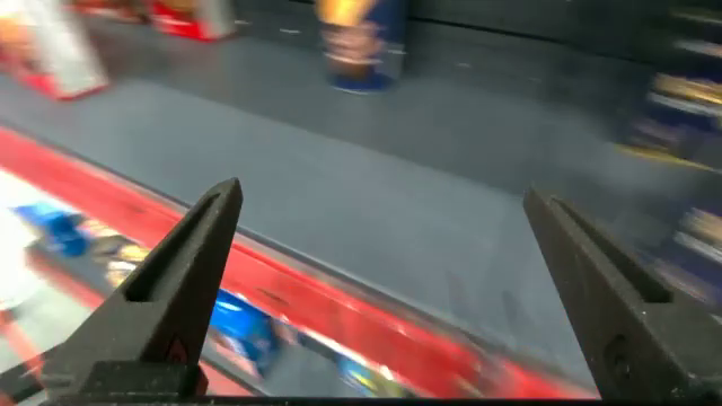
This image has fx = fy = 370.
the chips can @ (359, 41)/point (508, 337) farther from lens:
chips can @ (359, 41)
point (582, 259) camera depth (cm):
9.3
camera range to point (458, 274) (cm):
25.3
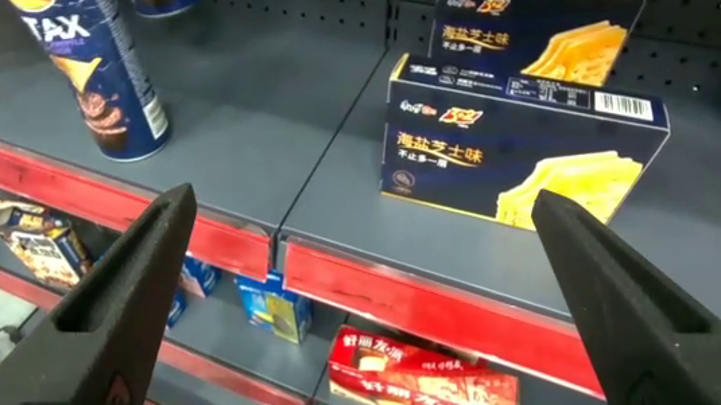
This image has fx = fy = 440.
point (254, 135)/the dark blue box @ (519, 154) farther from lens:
point (254, 135)
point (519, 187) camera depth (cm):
33.3
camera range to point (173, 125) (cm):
42.5
